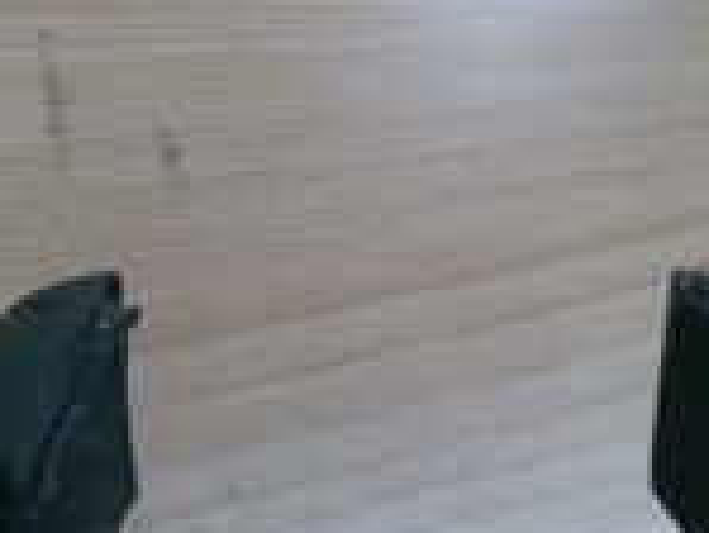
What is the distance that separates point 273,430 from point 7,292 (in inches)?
2.10

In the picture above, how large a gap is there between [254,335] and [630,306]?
0.238ft

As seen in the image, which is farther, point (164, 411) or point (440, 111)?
point (440, 111)

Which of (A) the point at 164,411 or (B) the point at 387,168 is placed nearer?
(A) the point at 164,411

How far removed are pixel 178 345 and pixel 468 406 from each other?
0.170 feet

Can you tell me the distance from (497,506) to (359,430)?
0.085 ft

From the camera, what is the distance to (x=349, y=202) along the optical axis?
204 millimetres

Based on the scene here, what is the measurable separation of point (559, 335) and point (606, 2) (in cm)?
9.8

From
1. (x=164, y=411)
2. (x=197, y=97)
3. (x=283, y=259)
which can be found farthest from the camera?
(x=197, y=97)

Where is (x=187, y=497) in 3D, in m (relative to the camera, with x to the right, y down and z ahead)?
(-0.027, 0.037, 0.164)

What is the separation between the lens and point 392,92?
0.734ft

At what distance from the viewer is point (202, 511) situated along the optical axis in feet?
0.53

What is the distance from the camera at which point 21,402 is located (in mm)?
76

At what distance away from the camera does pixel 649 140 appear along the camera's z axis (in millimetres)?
228

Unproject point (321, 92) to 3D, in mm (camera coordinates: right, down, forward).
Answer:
(-7, -37, 220)

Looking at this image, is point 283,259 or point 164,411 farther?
point 283,259

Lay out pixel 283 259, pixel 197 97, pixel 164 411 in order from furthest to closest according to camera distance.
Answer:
pixel 197 97
pixel 283 259
pixel 164 411

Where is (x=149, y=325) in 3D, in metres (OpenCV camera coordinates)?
(-0.036, 0.011, 0.180)

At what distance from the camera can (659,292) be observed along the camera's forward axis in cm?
20.4

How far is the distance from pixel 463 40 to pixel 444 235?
0.06 metres

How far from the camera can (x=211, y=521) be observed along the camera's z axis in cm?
16.2

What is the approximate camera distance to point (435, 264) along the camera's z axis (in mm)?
199

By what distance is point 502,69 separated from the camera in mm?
234
